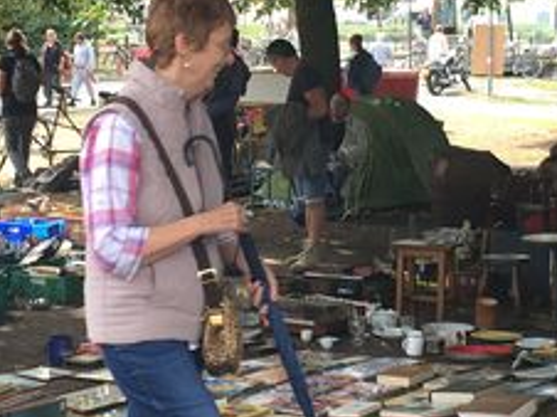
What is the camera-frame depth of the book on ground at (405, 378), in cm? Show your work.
Edges: (375, 381), (435, 372)
Real size parallel to the image plane ≈ 31.4 cm
Size in the image = √((435 - 375)² + (381 - 372)²) = 61 px
Focal length ≈ 1480 px
Depth = focal length × real size / size in the image = 1480 × 31.4 / 61 = 761.8 cm
